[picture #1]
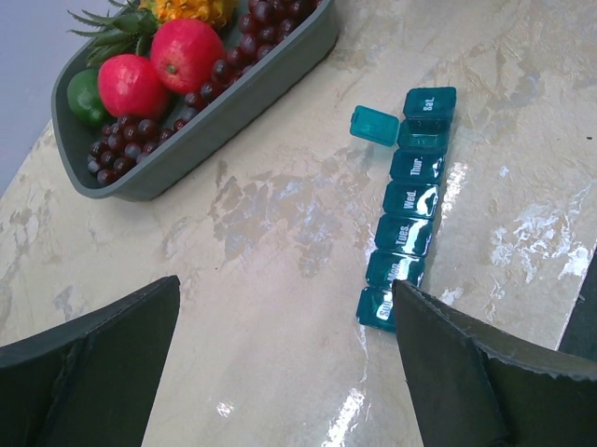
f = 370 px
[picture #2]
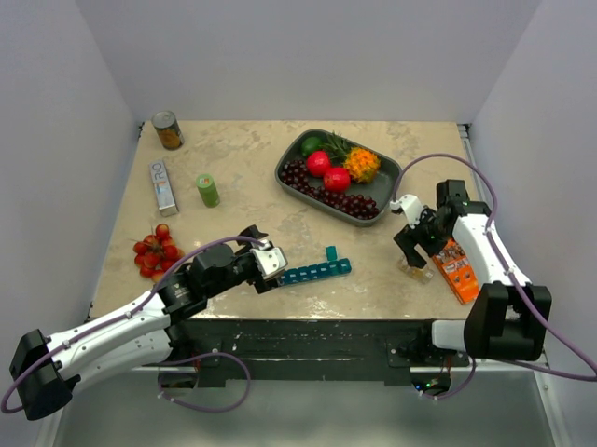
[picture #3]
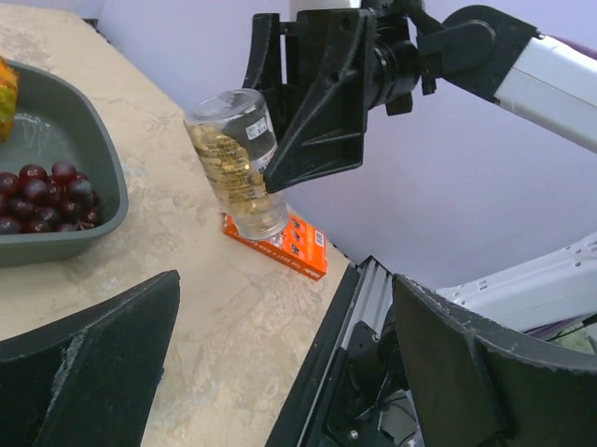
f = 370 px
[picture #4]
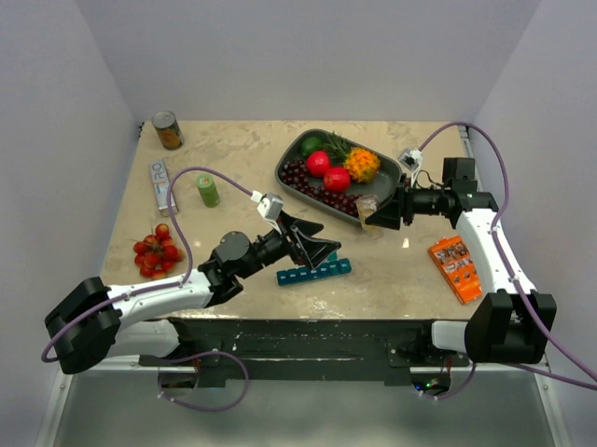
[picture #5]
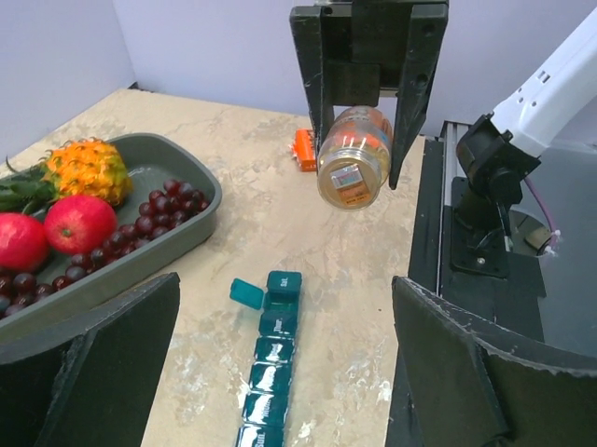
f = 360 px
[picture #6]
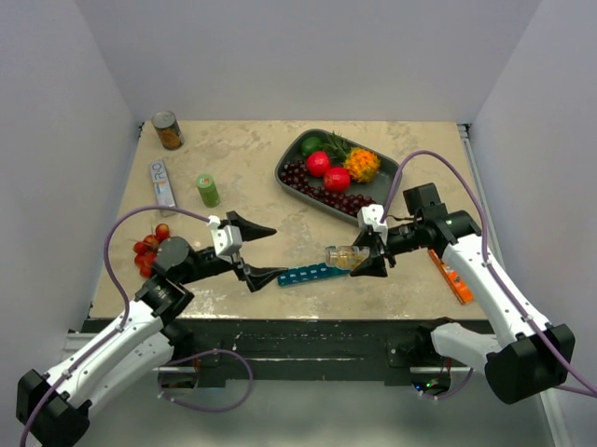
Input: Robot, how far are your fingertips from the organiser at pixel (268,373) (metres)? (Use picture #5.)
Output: Measured at the fingertips, my distance to the organiser at pixel (268,373) is 0.234 meters.
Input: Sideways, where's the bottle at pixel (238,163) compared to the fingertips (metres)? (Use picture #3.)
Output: Relative to the jaws, the side-to-side position of the bottle at pixel (238,163) is 0.031 meters left.
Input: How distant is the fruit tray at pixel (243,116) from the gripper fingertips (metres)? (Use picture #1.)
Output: Straight-line range from the fingertips to the fruit tray at pixel (243,116): 0.270 meters.
